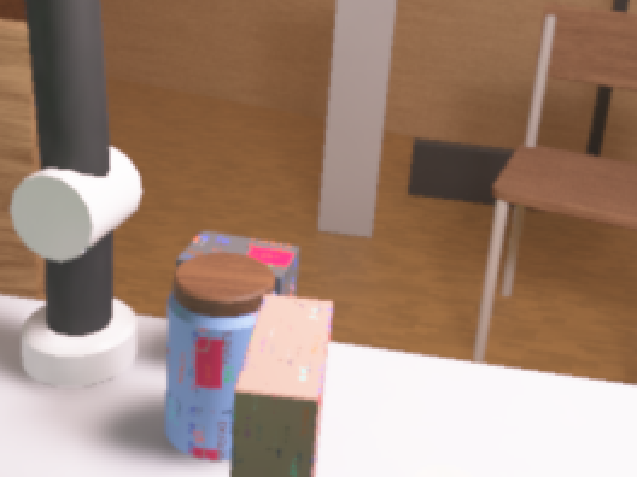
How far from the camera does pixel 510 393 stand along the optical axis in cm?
65.9

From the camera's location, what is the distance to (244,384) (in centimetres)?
35.7

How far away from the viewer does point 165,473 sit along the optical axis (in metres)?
0.551

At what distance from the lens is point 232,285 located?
52.5 centimetres

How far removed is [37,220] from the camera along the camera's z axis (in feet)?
1.879

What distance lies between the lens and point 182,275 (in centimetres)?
53.2

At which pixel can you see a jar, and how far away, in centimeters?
(211,348), 52.0 centimeters

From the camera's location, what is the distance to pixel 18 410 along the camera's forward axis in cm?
59.6
